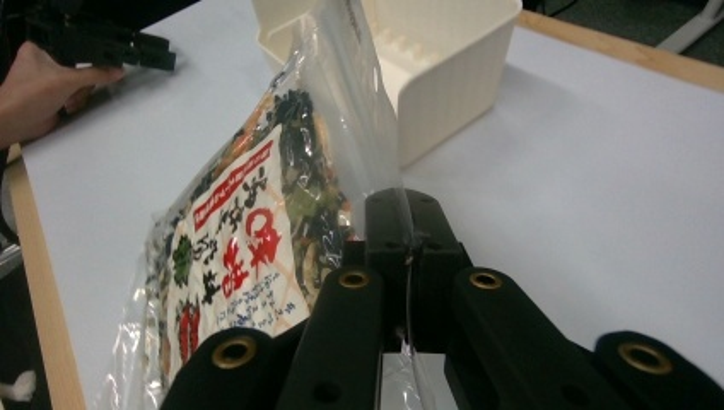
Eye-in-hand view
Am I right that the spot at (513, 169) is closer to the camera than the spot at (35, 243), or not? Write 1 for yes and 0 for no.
1
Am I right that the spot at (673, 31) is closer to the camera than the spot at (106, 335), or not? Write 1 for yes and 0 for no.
0
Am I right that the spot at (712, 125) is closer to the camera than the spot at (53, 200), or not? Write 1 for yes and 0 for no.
1
